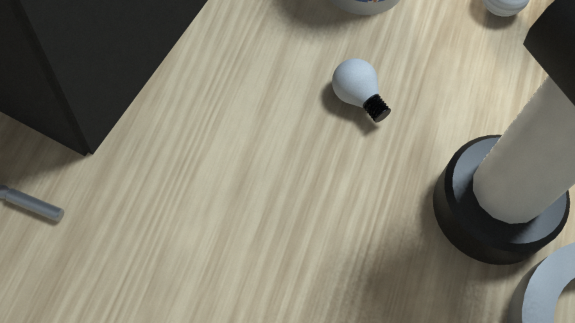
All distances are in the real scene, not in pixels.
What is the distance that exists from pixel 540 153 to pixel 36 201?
0.29 m

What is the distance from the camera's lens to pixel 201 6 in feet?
1.60

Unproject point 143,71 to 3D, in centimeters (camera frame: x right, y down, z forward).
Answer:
(-9.7, -6.1, 44.6)

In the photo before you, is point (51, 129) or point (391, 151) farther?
point (391, 151)

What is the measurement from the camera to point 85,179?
42.6cm

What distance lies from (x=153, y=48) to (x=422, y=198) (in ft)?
0.67

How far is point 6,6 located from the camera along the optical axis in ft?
0.97

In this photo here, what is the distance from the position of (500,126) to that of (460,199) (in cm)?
9.1

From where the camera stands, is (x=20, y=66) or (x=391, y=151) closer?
(x=20, y=66)

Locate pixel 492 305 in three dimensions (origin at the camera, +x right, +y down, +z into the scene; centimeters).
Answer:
(12.6, 8.8, 40.8)

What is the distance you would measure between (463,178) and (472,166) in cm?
1.1

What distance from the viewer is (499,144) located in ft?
1.19

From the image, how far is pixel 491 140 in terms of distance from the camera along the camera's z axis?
417 mm

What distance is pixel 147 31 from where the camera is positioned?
42.3 centimetres

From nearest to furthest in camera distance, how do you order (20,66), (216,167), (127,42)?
1. (20,66)
2. (127,42)
3. (216,167)

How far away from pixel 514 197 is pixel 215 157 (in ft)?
0.62

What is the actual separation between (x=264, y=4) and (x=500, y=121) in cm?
19.1

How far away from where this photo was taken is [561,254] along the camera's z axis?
399mm

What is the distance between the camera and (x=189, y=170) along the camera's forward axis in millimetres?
434

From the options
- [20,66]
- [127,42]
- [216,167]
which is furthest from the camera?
[216,167]

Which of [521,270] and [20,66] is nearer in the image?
[20,66]

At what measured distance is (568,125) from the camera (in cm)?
29.7

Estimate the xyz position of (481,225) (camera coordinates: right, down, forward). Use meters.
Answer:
(0.115, 0.038, 0.392)
